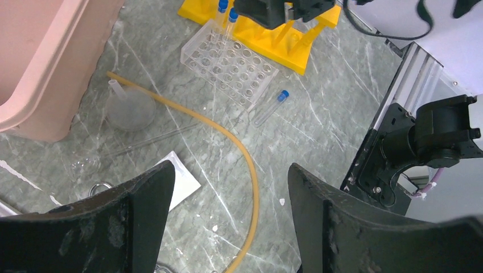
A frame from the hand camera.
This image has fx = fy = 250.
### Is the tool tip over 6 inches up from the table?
yep

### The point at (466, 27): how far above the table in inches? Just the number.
3.3

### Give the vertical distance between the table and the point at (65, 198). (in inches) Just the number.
0.0

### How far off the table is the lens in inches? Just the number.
13.6

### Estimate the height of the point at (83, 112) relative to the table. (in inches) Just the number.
0.0

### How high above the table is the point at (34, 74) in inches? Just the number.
5.7

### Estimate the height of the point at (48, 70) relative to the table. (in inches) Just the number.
5.5

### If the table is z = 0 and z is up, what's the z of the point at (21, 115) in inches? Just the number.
5.5

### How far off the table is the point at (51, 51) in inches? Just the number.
5.6

